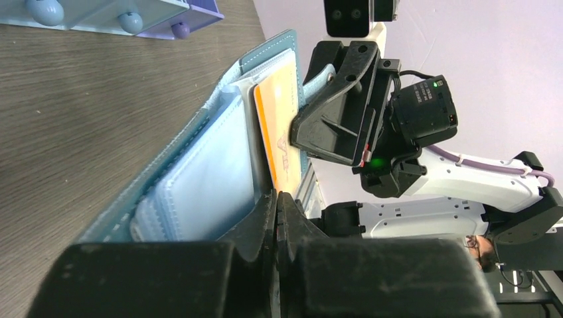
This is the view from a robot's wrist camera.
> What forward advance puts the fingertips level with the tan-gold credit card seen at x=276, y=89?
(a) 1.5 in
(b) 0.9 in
a
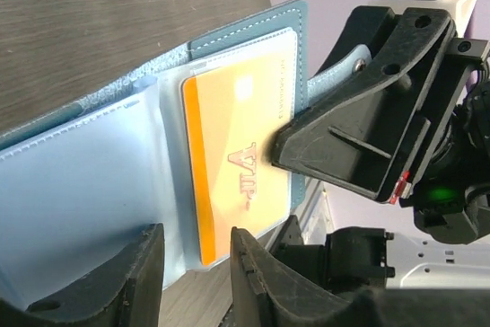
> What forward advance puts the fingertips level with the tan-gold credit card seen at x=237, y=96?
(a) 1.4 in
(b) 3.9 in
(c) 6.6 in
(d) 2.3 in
a
